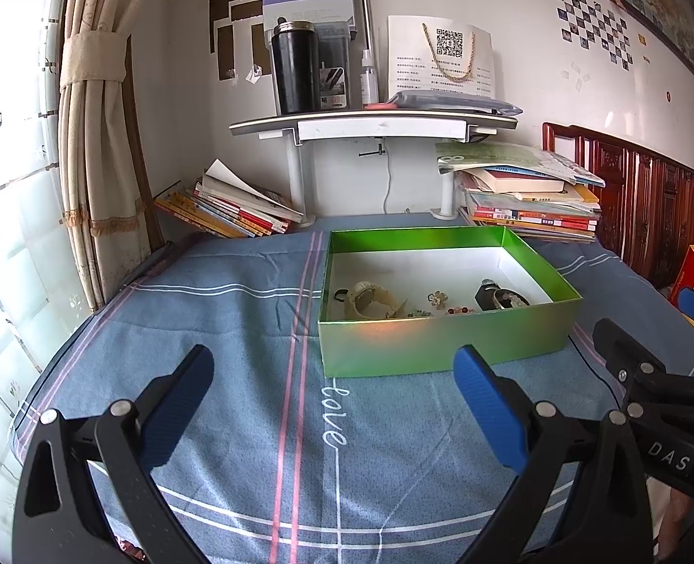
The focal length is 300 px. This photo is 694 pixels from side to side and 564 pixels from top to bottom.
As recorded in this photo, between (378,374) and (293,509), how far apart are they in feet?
0.497

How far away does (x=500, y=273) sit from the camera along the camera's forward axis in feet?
1.390

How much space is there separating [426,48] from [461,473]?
0.643 meters

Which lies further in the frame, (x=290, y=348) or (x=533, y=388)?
(x=290, y=348)

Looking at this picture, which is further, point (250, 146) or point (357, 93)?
point (250, 146)

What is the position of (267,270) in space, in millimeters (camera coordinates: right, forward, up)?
(-130, 476, 18)

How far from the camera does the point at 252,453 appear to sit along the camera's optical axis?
0.681 ft

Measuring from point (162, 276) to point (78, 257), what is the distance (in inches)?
6.71

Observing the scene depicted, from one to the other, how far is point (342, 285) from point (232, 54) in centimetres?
60.0

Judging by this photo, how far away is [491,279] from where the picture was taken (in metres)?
0.413

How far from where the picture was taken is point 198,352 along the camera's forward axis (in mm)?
93

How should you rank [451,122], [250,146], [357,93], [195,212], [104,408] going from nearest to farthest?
[104,408], [451,122], [357,93], [195,212], [250,146]

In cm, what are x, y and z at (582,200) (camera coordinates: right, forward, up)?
(48.4, 44.5, 15.5)

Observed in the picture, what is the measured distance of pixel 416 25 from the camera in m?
0.397

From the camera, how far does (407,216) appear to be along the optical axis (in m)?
0.691

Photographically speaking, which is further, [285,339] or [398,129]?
[398,129]

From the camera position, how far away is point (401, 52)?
1.436 ft

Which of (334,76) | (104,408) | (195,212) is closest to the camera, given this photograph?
(104,408)

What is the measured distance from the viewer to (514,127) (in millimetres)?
389

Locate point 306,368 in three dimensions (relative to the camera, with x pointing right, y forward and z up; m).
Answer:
(-0.042, 0.296, -0.090)

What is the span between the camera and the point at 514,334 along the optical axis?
0.252 meters

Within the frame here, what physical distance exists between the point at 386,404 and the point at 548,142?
0.790m

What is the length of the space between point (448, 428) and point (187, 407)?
217 millimetres
